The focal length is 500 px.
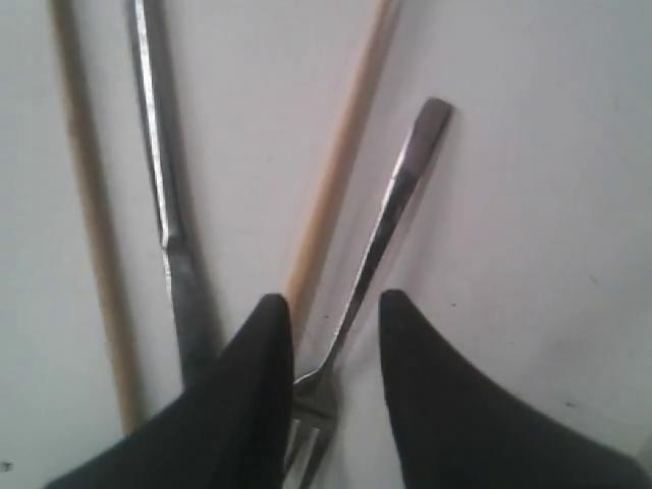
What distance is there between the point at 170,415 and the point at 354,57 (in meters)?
0.146

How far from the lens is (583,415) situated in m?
0.180

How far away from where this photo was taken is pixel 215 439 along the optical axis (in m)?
0.072

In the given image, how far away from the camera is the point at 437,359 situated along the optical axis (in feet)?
0.305

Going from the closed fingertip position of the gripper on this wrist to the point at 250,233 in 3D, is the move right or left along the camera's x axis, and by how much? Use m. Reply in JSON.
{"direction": "left", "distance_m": 0.031}

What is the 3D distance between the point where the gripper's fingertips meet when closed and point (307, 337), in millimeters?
73

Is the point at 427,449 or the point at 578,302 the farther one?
the point at 578,302

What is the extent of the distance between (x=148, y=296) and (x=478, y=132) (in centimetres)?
14.2

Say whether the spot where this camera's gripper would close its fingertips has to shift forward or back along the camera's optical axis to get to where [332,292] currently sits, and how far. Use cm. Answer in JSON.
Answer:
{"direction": "forward", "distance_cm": 7.0}

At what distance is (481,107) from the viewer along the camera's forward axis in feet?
0.600

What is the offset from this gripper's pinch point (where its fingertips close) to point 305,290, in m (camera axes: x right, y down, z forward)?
(-0.009, -0.007, 0.071)

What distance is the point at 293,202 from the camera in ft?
0.631

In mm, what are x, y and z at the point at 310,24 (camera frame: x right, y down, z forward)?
(-6, -75, 192)

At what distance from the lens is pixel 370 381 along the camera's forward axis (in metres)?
0.188

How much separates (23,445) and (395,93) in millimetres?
208

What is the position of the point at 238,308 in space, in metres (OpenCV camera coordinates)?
(-0.033, 0.034, 0.195)

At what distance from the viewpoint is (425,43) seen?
186mm

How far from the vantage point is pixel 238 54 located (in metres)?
0.196

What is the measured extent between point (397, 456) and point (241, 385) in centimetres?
3.0

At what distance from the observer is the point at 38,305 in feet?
0.695

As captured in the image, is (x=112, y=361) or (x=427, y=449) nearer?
(x=427, y=449)

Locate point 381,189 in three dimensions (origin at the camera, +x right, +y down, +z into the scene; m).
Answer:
(0.021, -0.012, 0.188)

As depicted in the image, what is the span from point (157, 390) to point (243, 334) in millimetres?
110

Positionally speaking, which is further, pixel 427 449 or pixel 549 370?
pixel 549 370

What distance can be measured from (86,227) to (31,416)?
0.268 feet
